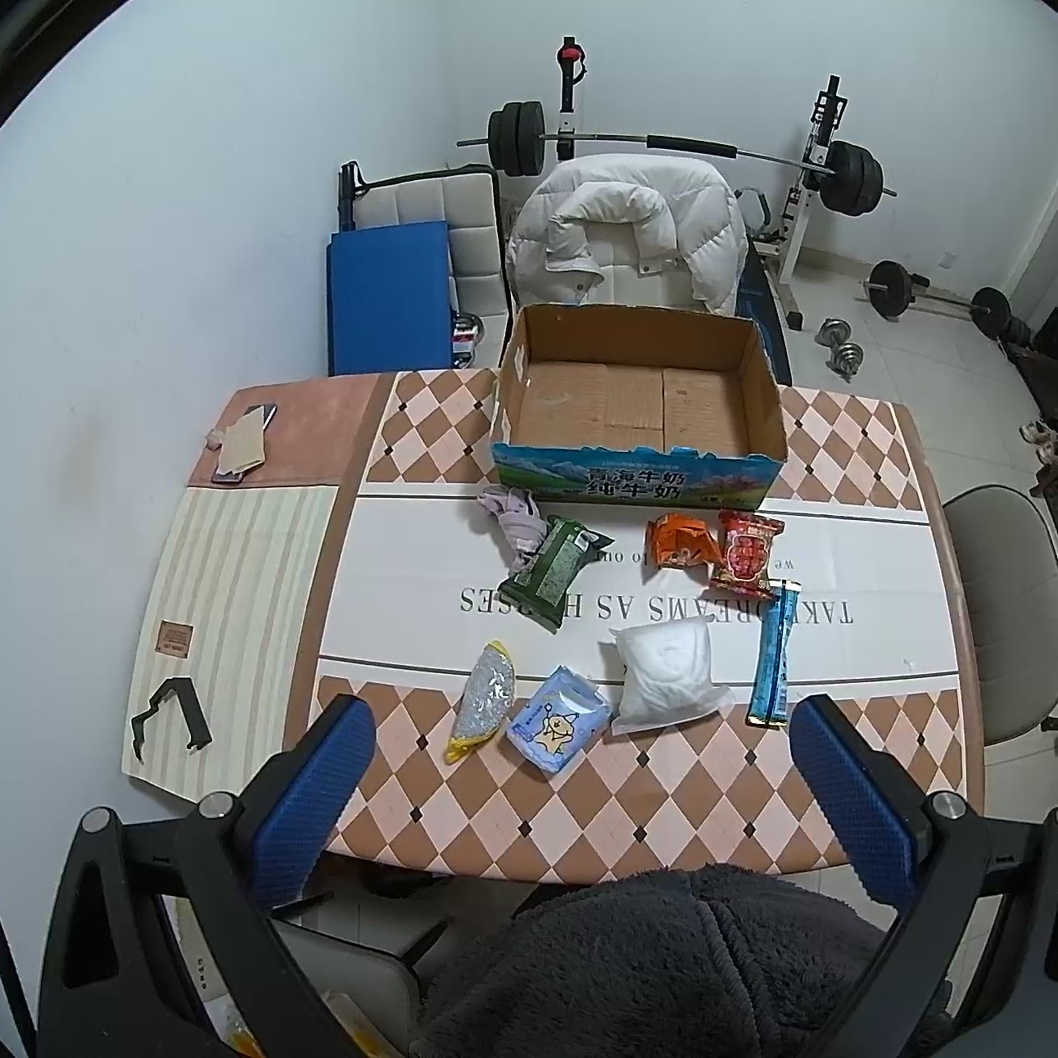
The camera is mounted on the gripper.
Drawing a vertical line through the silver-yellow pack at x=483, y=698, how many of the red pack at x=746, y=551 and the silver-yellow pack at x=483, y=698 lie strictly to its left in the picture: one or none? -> None.
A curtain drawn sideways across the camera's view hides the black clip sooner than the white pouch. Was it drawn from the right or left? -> Left.
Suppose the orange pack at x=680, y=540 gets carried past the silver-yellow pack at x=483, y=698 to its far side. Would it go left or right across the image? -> Left.
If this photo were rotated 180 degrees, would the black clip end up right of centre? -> Yes.
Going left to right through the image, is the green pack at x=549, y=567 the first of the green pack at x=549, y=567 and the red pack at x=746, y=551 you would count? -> Yes.
